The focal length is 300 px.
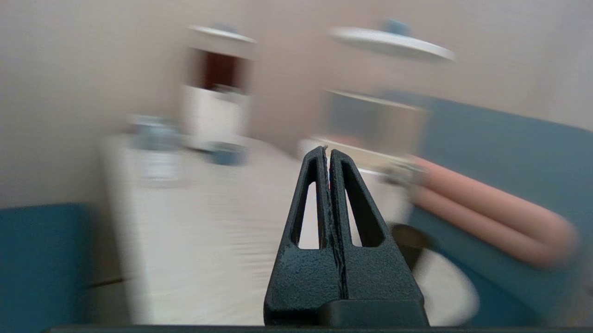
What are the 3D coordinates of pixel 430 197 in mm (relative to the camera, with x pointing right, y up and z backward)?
(624, -130, -1424)

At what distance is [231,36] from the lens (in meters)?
1.195

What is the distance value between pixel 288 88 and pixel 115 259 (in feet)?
4.043

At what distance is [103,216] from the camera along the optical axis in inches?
53.87

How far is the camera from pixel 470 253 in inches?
53.83

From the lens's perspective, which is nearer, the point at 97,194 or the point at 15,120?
the point at 15,120

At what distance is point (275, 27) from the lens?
1.441 m

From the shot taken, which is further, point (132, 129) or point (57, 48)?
point (132, 129)

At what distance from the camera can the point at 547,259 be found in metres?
1.124

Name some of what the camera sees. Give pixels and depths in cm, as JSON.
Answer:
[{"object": "cup", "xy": [410, 238], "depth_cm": 49.8}]

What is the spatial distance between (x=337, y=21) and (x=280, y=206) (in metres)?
1.201

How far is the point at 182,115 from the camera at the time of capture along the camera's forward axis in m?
1.387

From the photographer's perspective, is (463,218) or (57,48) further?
(463,218)

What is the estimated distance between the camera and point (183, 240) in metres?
0.635

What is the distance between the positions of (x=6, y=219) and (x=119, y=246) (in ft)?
1.527

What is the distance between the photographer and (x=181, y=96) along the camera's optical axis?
1353 millimetres

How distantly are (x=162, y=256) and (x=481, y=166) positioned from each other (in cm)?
131.2

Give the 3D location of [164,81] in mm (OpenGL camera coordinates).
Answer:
(-574, 379, -1290)
